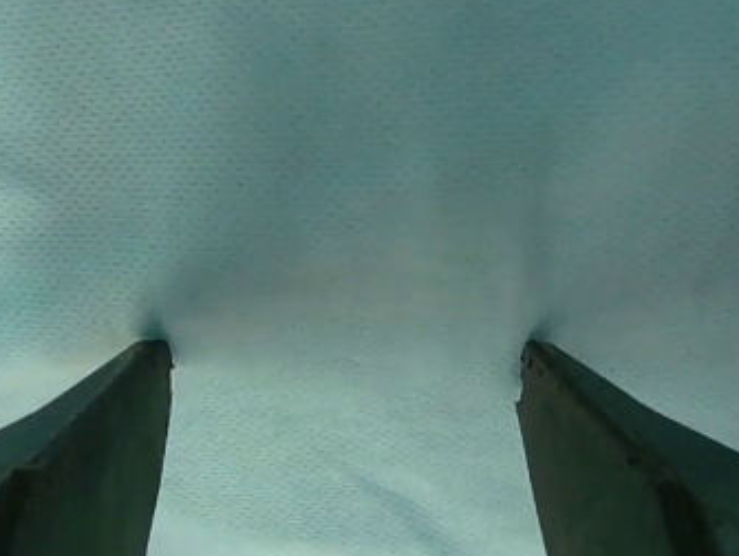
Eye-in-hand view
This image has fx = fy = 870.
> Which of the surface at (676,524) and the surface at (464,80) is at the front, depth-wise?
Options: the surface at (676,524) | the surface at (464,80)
the surface at (676,524)
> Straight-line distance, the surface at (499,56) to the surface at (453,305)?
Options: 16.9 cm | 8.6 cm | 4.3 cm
4.3 cm
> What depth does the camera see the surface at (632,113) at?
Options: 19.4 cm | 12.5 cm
12.5 cm
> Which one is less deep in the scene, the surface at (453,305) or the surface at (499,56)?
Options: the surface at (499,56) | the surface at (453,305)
the surface at (499,56)
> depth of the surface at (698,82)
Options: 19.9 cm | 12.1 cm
12.1 cm
